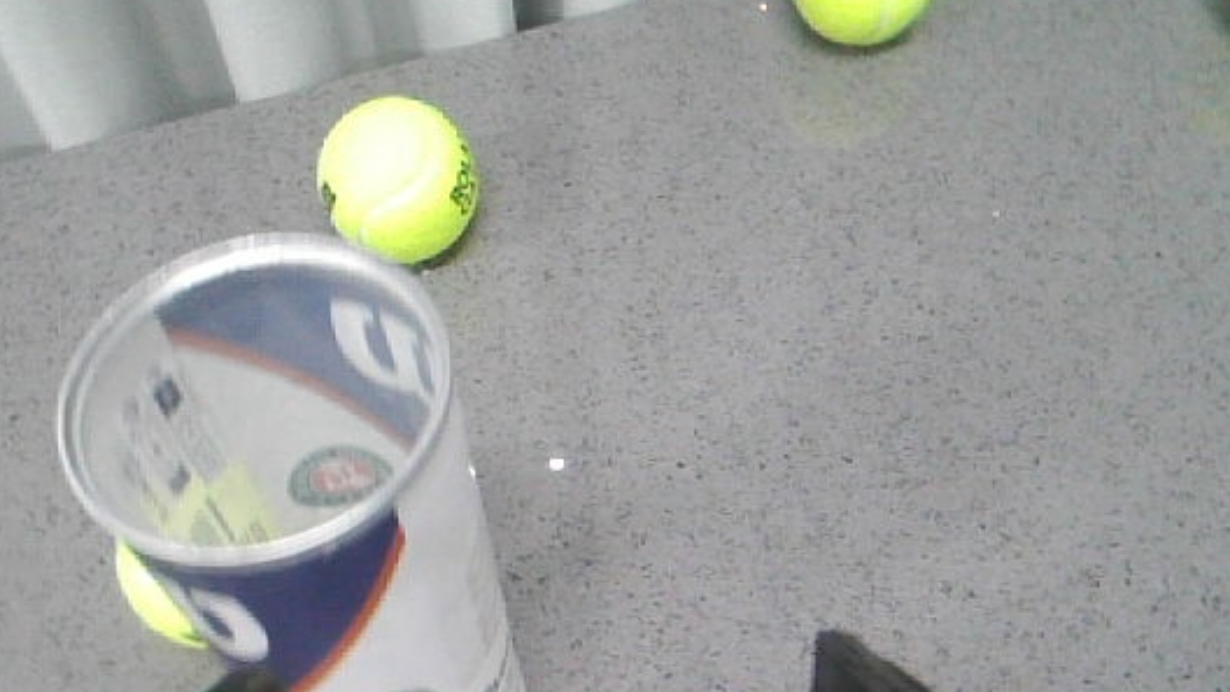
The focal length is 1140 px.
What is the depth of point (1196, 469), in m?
0.430
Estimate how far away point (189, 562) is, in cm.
20.2
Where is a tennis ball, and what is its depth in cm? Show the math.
Pixel: (397, 175)
Edge pixels: (325, 145), (473, 208)
Span in the image = √((473 − 325)² + (208 − 145)²) = 161 px
Physical span ≈ 6.6 cm
Depth = focal length × physical span / span in the image = 1140 × 6.6 / 161 = 46.7 cm
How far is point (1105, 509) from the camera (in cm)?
42.4
